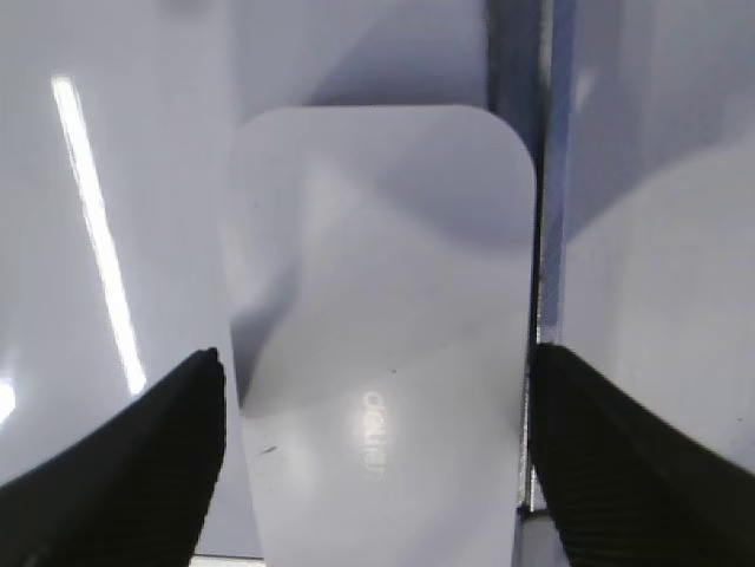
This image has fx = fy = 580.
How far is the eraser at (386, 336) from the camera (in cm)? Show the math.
Real size ≈ 6.3 cm
Edge pixels: (232, 336), (525, 336)
Size in pixels = 525 - 232 = 293 px
Depth = focal length · real size / size in pixels = 580 · 6.3 / 293 = 12.5 cm
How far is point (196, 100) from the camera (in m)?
0.149
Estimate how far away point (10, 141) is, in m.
0.160
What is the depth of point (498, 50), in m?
0.136
